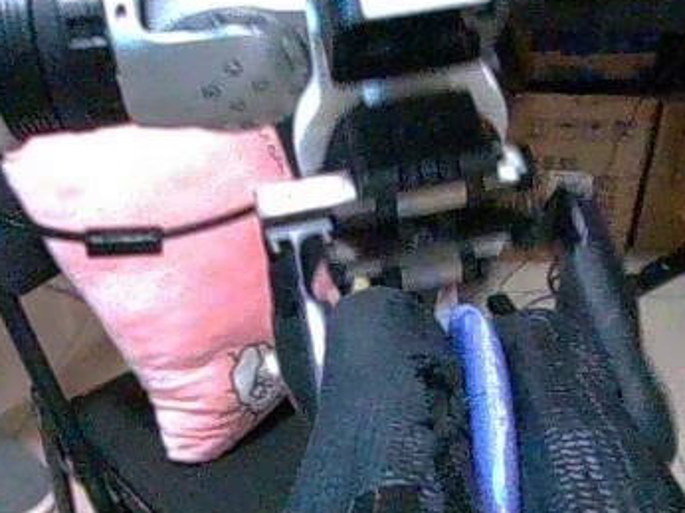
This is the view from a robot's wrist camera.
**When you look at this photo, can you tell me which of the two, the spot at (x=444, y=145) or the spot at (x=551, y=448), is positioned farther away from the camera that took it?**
the spot at (x=444, y=145)

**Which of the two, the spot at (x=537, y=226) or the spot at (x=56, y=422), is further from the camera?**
the spot at (x=56, y=422)

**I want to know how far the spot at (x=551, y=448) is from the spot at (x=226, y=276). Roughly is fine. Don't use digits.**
seven hundred thirty-one millimetres

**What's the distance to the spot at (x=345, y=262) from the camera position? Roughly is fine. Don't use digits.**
two hundred twenty-three millimetres

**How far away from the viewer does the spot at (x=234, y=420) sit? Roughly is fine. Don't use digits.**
eight hundred twenty-two millimetres

